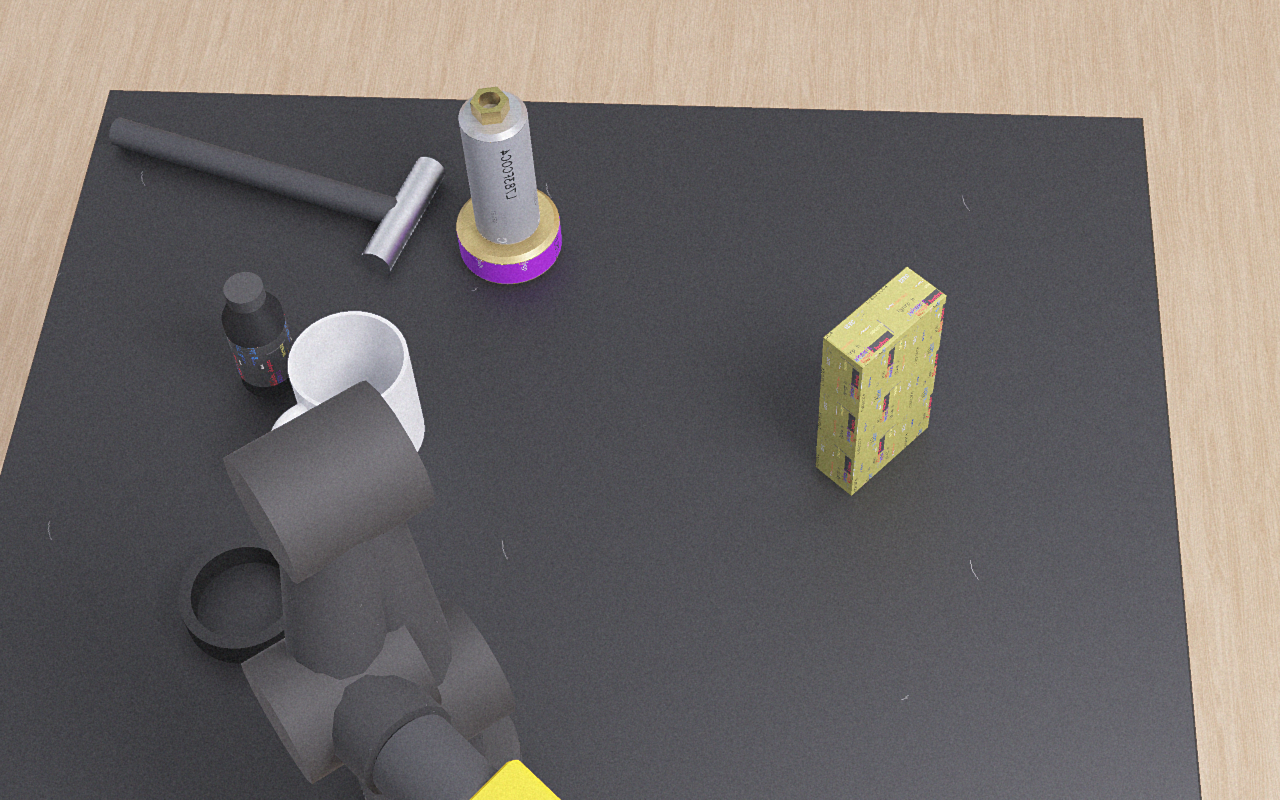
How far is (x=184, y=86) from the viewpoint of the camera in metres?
2.99

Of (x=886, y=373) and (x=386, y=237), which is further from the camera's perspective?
(x=386, y=237)

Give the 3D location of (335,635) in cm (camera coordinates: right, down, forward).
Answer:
(-18.3, 14.2, 124.7)

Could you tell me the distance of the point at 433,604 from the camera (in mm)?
1299

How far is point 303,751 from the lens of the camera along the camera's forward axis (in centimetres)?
125.5

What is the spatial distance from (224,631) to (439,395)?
0.838ft

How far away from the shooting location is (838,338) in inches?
57.25

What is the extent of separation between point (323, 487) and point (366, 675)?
0.458 feet

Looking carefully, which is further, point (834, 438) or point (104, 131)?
point (104, 131)

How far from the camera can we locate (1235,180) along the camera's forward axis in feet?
9.26

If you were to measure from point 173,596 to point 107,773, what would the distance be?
14.5 cm

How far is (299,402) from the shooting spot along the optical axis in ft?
5.09

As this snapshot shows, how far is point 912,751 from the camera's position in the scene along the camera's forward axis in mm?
1463

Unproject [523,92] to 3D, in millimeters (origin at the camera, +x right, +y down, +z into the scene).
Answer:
(-166, -439, 2962)

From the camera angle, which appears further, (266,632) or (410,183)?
(410,183)

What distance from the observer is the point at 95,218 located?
1.76 m

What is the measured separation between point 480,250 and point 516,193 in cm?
7.3
